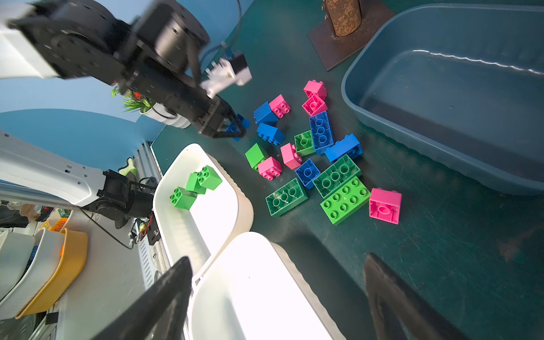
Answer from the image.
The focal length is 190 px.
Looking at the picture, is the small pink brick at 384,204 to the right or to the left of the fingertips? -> right
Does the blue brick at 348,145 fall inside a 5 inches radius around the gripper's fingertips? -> no
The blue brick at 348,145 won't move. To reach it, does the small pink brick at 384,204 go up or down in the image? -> up
